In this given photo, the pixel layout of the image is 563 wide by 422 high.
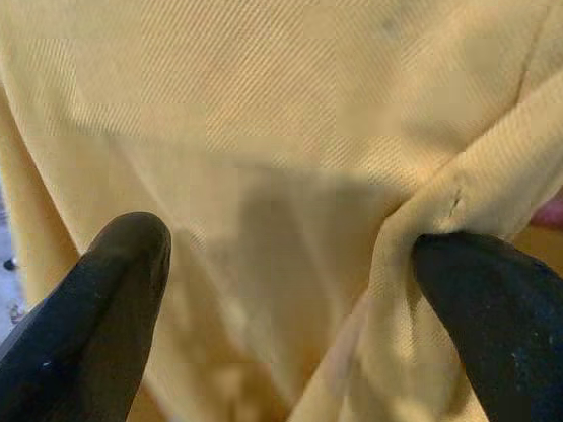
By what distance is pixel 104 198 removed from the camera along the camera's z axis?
0.12m

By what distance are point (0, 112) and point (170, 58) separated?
63mm

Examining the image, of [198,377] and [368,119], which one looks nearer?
[368,119]

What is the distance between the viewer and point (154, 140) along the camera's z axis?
0.11 meters

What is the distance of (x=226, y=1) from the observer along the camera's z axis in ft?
0.27

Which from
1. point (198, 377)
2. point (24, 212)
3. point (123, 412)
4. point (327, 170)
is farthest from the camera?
point (198, 377)

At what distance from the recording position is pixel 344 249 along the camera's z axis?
0.360ft

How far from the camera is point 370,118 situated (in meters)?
0.09

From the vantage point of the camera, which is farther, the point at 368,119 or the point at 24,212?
the point at 24,212

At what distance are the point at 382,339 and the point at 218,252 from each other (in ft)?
0.18

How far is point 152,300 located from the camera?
0.285 ft

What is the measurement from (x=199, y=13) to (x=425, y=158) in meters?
0.06

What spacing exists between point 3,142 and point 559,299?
14.3 centimetres

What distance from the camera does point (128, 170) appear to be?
118 mm

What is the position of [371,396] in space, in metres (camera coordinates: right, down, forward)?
(0.026, 0.054, 0.119)

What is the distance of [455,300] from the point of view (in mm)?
84

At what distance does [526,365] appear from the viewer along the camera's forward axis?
0.07 m

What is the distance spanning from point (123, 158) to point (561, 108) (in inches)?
4.05

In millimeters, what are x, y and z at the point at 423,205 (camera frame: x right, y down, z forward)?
(30, -1, 87)

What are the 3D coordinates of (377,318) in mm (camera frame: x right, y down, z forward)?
(25, 27, 106)

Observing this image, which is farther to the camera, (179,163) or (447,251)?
(179,163)

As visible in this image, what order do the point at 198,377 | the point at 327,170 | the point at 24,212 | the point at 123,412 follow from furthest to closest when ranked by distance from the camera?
the point at 198,377, the point at 24,212, the point at 327,170, the point at 123,412
